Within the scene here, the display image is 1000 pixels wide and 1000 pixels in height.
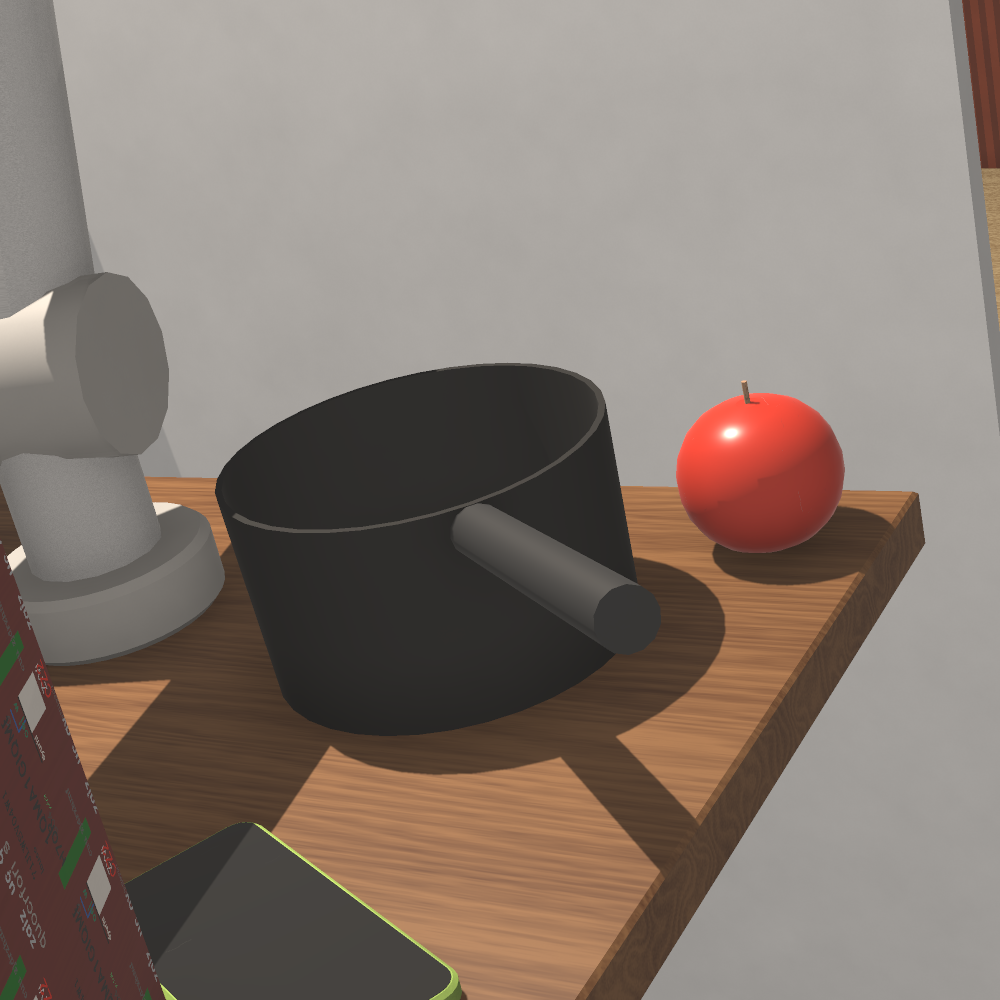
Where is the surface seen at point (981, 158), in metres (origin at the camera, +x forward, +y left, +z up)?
(3.356, -0.867, 0.615)

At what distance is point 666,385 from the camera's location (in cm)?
102.2

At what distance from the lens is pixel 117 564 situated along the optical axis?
2.925ft

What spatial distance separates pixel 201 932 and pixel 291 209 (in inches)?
21.39

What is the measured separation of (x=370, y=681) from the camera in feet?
2.466

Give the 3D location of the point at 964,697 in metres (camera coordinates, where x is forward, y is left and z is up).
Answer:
(1.023, -0.255, -0.108)

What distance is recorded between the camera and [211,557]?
0.914m

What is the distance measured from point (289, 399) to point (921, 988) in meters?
0.528

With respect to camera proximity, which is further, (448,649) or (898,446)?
(898,446)

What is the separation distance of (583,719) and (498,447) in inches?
7.01

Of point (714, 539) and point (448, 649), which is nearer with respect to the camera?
point (448, 649)

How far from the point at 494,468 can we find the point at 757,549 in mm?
136

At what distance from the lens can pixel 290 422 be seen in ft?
2.793

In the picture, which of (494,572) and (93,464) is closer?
(494,572)

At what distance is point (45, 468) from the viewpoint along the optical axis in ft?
2.843

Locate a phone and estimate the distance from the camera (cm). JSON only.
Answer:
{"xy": [273, 929], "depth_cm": 64.3}

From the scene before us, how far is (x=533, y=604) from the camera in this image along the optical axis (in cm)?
74.4

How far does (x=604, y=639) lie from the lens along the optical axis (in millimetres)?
562
